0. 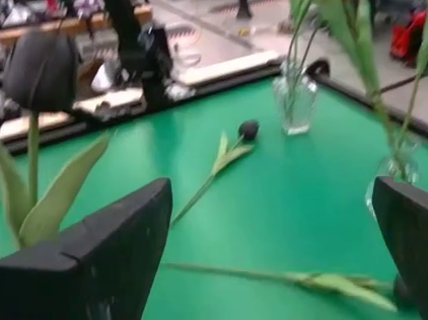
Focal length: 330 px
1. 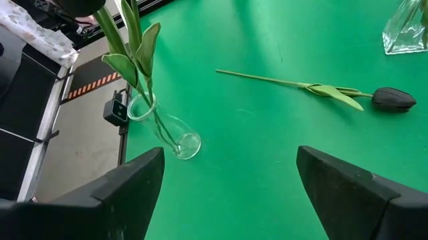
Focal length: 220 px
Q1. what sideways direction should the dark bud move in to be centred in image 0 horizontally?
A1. right

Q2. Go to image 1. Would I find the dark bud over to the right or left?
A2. right

